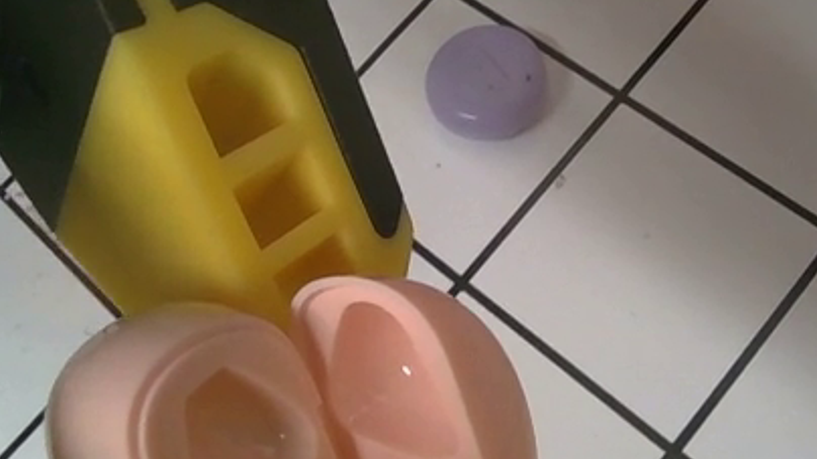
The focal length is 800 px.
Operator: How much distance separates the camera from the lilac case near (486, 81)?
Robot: 0.32 m
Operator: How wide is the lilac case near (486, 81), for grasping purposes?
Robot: 0.05 m
